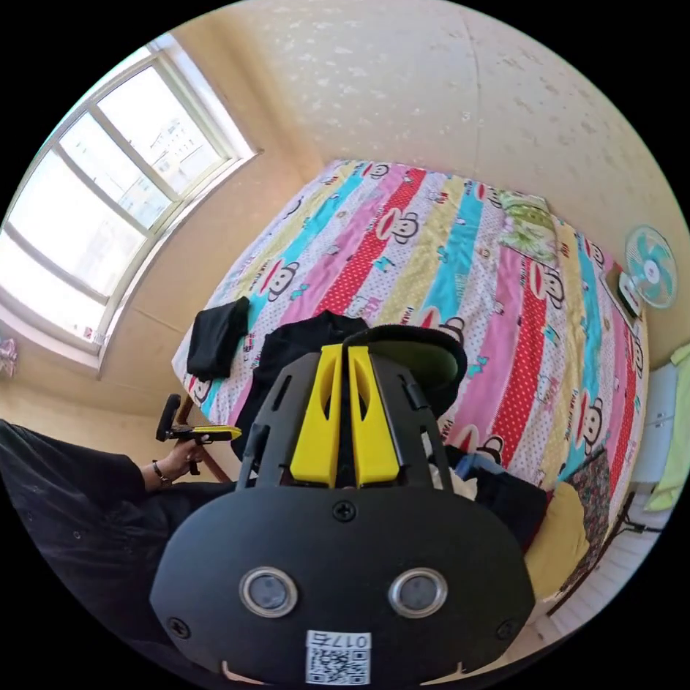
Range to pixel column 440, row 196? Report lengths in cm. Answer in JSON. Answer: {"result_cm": 71.7}
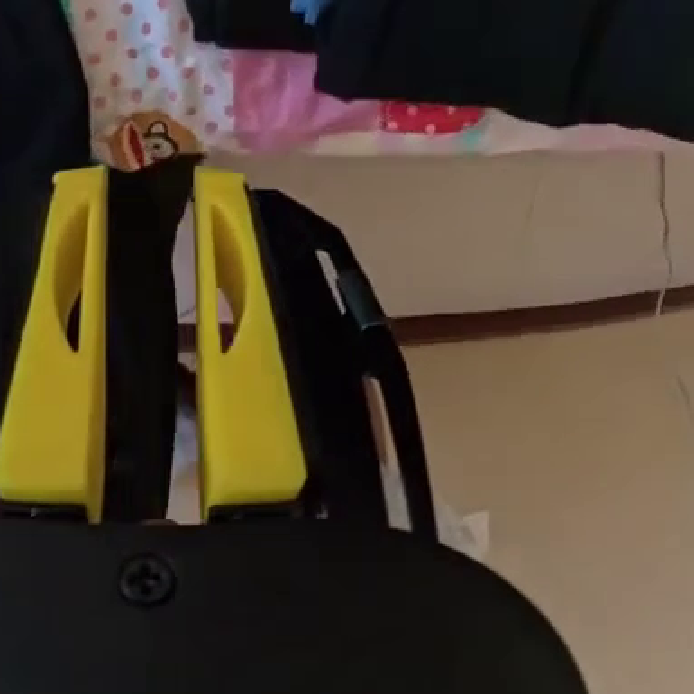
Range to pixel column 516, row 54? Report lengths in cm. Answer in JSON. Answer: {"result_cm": 18.7}
